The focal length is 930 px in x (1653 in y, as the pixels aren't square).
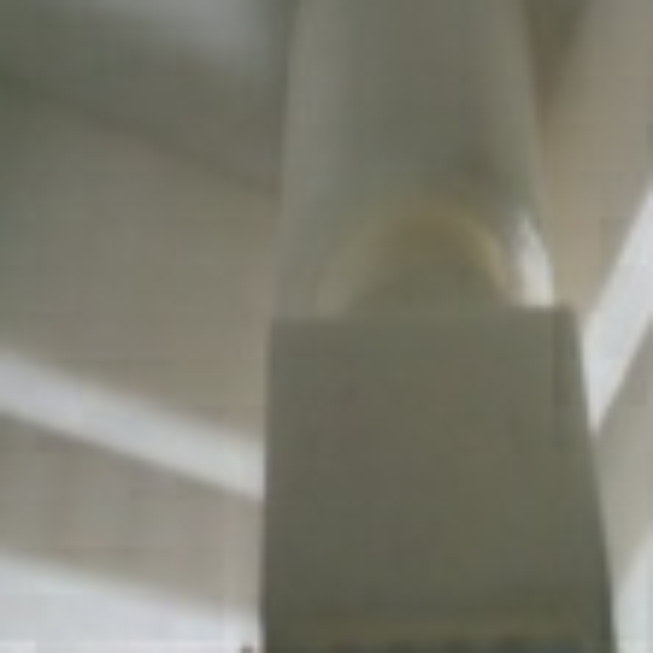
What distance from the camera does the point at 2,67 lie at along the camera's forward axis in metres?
0.131

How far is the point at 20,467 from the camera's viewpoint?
5.32 inches

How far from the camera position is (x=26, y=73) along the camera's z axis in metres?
0.132

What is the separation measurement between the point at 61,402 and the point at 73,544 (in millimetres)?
12

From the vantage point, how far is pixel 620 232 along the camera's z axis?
11.7 cm

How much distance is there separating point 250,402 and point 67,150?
0.107 ft

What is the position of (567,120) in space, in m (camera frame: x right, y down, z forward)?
(0.033, -0.016, 0.125)

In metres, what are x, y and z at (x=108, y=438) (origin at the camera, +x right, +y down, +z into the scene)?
(-0.031, 0.009, 0.135)

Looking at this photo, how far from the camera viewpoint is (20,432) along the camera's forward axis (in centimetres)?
13.6

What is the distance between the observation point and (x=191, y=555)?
137mm

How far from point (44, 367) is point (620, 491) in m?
0.081

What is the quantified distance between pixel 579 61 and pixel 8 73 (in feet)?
0.259

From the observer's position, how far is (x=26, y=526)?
5.27 inches

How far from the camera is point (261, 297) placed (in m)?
0.137

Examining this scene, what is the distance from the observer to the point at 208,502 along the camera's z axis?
13.9 centimetres

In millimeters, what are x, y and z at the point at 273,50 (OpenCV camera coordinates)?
(-7, -21, 128)
